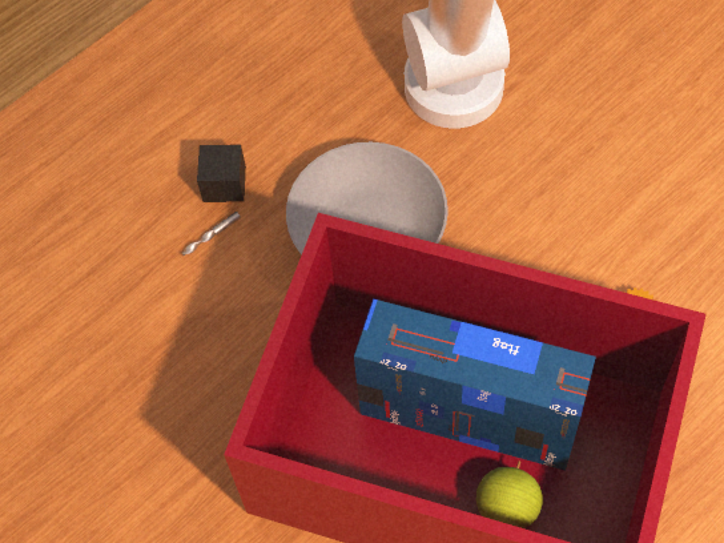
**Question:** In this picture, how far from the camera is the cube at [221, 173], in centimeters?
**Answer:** 147 cm

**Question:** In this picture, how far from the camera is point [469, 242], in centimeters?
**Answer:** 147 cm

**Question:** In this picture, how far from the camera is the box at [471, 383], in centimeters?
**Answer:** 123 cm

